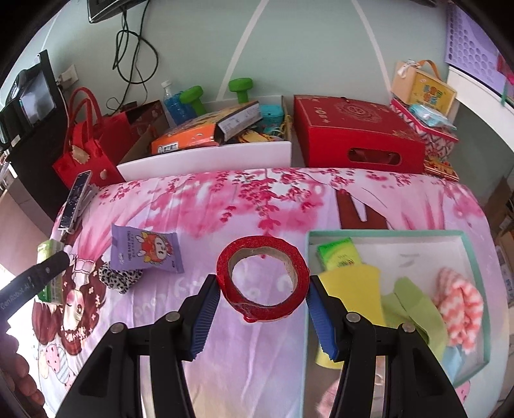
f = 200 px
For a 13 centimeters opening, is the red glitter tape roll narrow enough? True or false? True
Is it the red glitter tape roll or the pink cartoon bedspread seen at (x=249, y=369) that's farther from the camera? The pink cartoon bedspread
